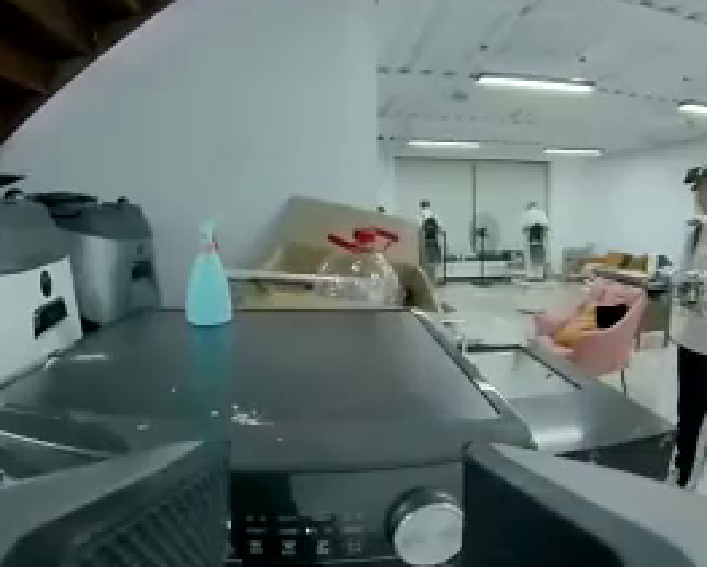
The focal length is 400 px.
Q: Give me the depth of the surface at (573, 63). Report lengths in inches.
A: ~132.4 in
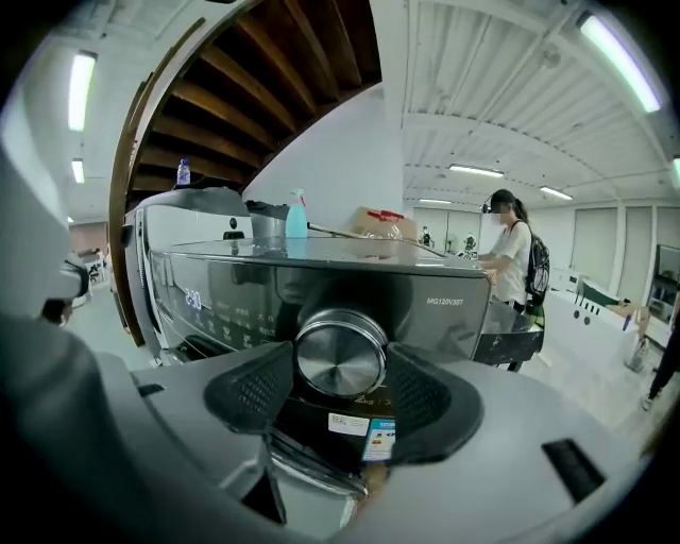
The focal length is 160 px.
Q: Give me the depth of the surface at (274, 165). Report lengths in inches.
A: ~60.1 in
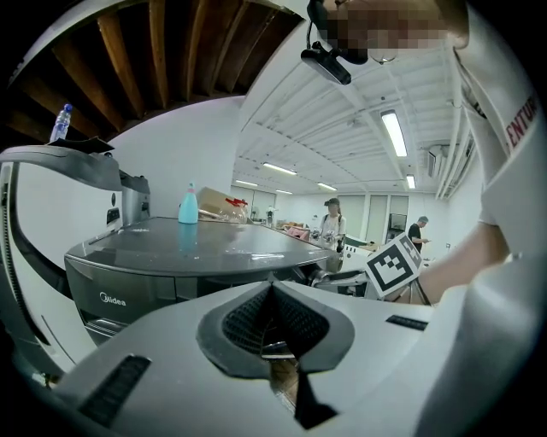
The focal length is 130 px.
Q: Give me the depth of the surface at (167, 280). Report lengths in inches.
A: ~5.1 in
